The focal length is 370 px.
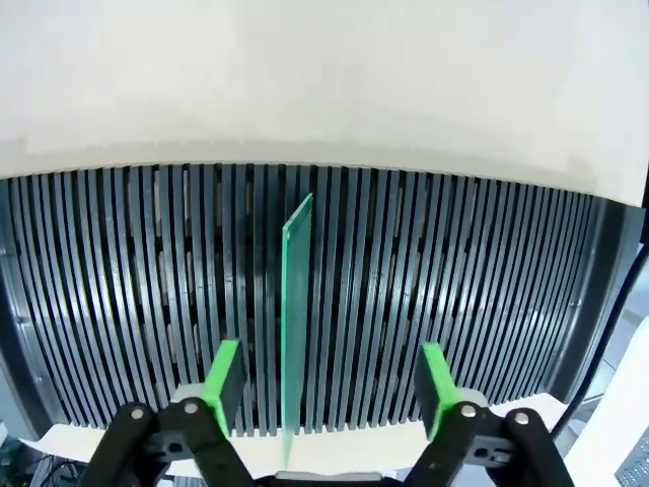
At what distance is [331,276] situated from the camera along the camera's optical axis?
0.648 ft

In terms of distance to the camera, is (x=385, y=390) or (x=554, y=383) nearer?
(x=385, y=390)

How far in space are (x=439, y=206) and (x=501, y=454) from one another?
14.2cm

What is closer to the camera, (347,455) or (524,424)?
(524,424)

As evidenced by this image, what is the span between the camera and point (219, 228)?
0.601ft

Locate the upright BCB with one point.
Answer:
[295, 305]

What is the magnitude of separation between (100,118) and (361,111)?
148 mm

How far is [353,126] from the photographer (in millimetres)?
195

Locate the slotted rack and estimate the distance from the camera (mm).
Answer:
[456, 264], 211 mm

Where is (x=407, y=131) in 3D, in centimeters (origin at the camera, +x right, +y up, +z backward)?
(4.9, 7.0, -20.1)

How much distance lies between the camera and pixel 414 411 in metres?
0.244

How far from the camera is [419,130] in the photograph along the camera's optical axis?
0.662 ft

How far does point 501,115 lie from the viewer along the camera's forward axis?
0.207 m

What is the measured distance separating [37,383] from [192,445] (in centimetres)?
19.2

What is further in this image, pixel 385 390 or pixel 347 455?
pixel 347 455

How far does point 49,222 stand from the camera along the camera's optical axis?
0.519 ft

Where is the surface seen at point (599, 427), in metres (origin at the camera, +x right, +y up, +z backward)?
(0.424, -0.270, -0.394)

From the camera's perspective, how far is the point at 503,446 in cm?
8.7

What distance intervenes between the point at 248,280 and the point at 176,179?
6.6cm
